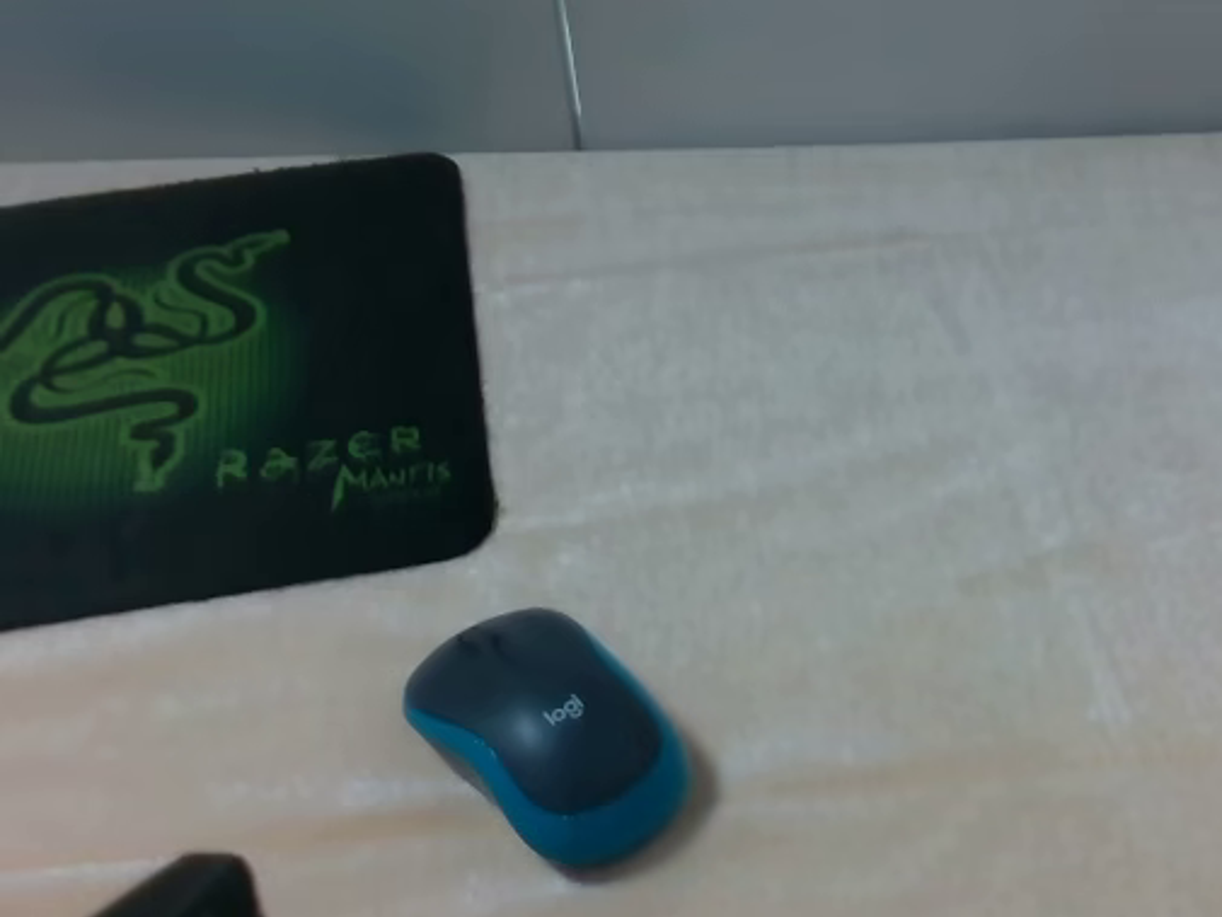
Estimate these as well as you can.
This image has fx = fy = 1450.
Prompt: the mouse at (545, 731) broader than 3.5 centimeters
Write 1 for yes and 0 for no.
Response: 1

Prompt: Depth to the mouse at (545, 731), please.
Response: about 0.395 meters

